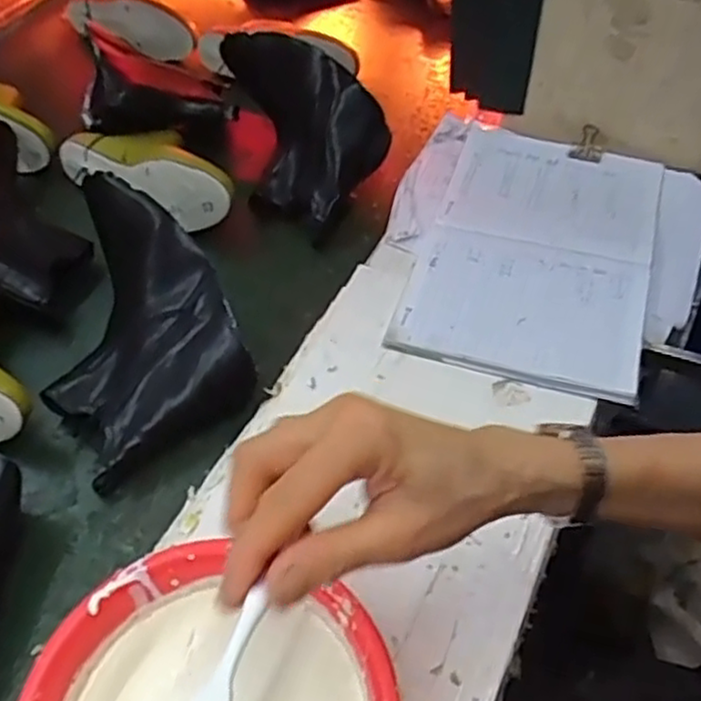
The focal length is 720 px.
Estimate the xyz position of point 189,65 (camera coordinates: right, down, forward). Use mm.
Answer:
(-225, -399, 1008)

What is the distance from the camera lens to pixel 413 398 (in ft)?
1.930

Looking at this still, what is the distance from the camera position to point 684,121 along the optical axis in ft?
2.431

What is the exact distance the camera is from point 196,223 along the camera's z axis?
2.483 ft

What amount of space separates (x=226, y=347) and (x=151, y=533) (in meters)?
0.155

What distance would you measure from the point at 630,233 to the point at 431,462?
1.558ft

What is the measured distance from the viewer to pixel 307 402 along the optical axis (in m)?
0.576

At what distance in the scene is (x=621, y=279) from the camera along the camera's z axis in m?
0.647

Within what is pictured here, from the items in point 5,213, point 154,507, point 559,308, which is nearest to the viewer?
point 154,507

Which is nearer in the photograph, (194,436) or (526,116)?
(194,436)

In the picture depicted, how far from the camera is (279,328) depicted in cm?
67.5

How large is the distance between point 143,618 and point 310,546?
0.187 meters

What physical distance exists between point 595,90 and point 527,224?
16.2 centimetres

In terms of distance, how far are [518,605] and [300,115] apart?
53.8 cm

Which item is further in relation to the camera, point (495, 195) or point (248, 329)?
point (495, 195)

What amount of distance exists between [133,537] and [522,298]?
1.230ft

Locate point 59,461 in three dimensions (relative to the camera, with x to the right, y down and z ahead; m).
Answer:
(-0.253, 0.096, 0.626)

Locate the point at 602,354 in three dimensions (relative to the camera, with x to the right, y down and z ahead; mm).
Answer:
(206, 3, 590)

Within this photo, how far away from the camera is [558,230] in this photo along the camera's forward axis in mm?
685

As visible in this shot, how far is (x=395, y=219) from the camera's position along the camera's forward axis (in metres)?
0.709

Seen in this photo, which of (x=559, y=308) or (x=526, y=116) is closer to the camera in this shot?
(x=559, y=308)

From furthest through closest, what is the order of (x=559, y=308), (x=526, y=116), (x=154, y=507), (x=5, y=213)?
(x=526, y=116) > (x=5, y=213) > (x=559, y=308) > (x=154, y=507)

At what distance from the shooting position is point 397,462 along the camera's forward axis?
0.998 ft
